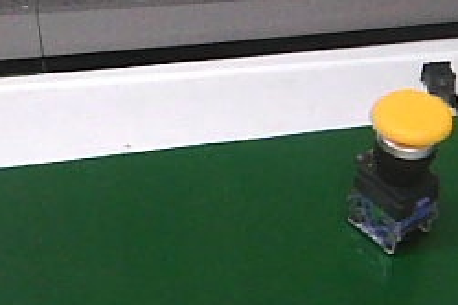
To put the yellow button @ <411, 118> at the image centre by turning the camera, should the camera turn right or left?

Right

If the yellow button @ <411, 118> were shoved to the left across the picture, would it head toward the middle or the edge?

The middle

